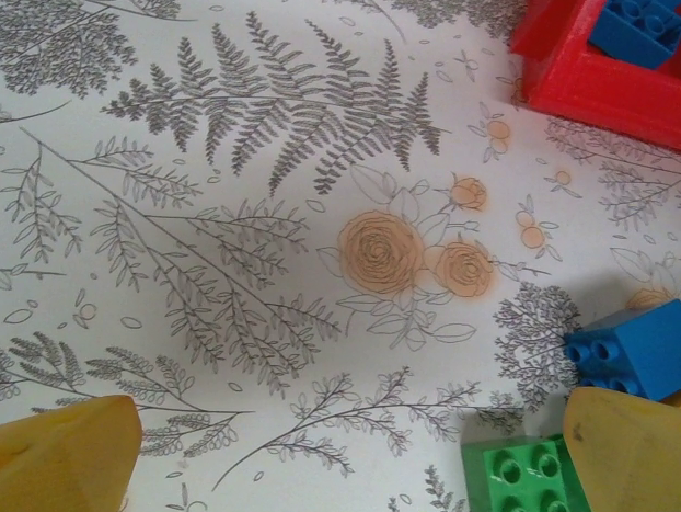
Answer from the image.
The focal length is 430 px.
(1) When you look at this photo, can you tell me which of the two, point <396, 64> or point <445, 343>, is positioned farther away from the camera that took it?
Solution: point <396, 64>
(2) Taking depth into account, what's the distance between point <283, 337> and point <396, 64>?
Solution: 6.1 in
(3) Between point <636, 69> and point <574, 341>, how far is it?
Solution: 5.1 in
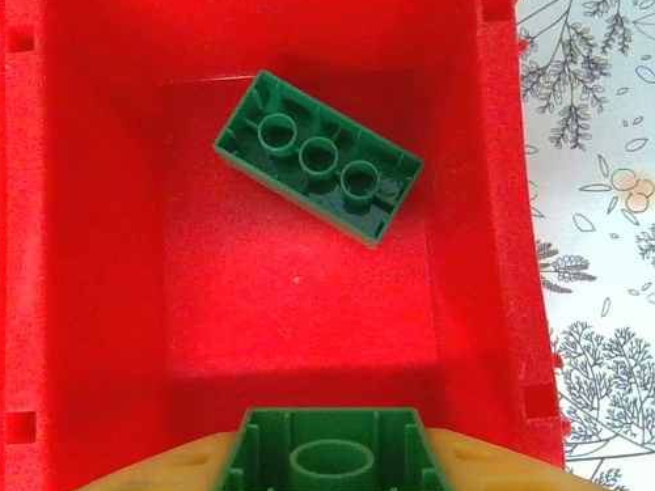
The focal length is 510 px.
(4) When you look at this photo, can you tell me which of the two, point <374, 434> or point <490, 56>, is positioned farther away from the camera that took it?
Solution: point <490, 56>
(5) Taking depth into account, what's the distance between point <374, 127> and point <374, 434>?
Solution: 5.1 in
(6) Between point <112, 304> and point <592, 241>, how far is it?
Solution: 6.6 in
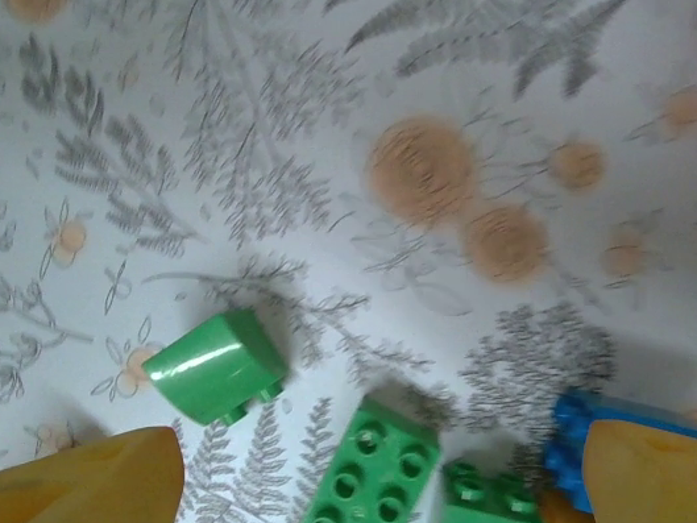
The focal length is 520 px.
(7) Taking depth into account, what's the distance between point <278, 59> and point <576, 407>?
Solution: 6.6 in
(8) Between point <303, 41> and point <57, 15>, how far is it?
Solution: 4.1 in
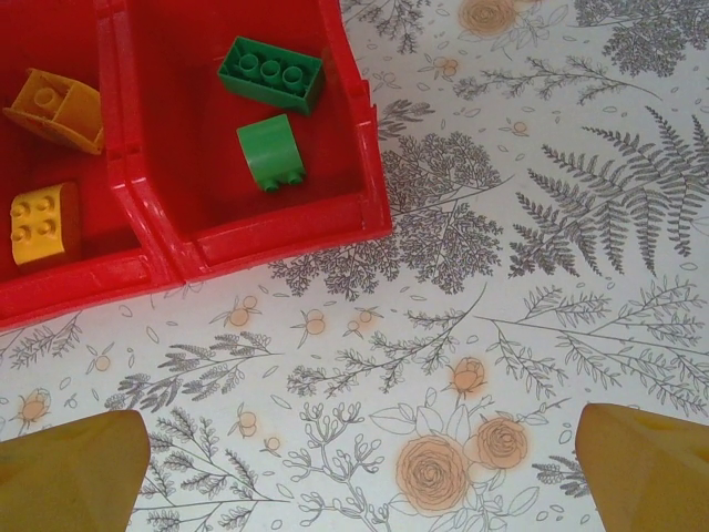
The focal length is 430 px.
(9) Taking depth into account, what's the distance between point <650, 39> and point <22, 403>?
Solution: 18.5 in
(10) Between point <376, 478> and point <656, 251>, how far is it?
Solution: 8.2 in
